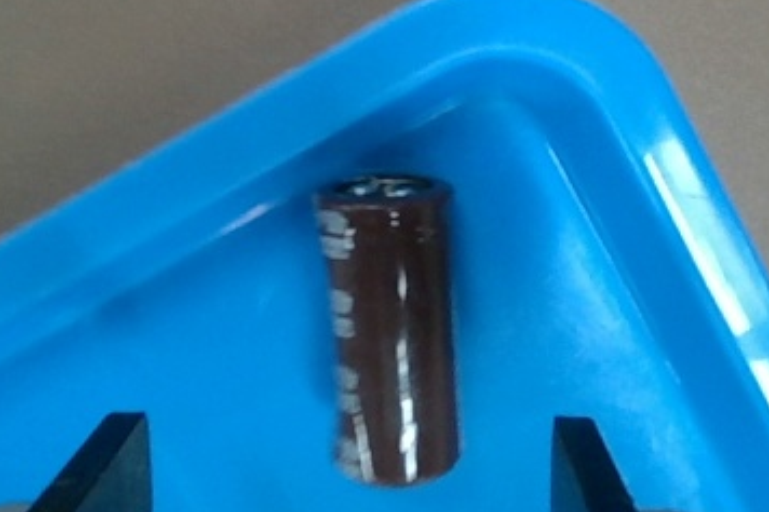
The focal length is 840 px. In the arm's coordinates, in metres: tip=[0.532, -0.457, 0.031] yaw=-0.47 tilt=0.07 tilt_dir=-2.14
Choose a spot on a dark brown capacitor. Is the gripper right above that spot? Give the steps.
Dark brown capacitor: at (383, 223)
Going straight down, the gripper lands at: (352, 449)
Gap right in the picture ≈ 0.008 m
Gap up in the picture ≈ 0.049 m
Picture right, in the arm's axes = (cos(yaw), sin(yaw)) = (cos(-0.47), sin(-0.47)) = (0.892, -0.453)
Picture up, in the arm's axes = (-sin(yaw), cos(yaw)) = (0.453, 0.892)
Move = gap right × picture right + gap up × picture up = 0.008 × (0.892, -0.453) + 0.049 × (0.453, 0.892) = (0.029, 0.040) m
Goal = tip + move = (0.532, -0.457) + (0.029, 0.040) = (0.561, -0.417) m
Length of the move = √(0.029² + 0.040²) = 0.049 m
Lined up (within 0.02 m)? 0.049 ≥ 0.02, so no
